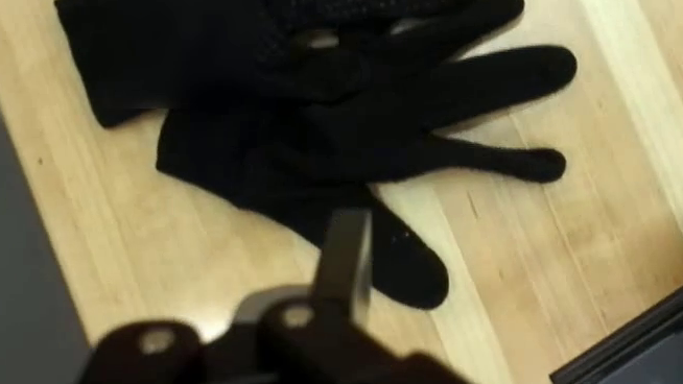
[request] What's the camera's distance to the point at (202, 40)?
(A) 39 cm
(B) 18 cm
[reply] (A) 39 cm
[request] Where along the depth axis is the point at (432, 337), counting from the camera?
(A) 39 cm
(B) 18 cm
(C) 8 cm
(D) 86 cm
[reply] (A) 39 cm
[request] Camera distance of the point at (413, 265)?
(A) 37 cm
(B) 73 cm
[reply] (A) 37 cm
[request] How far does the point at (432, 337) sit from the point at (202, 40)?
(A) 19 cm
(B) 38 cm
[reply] (A) 19 cm
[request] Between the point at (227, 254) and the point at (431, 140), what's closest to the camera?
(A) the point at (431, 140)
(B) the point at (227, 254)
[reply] (A) the point at (431, 140)
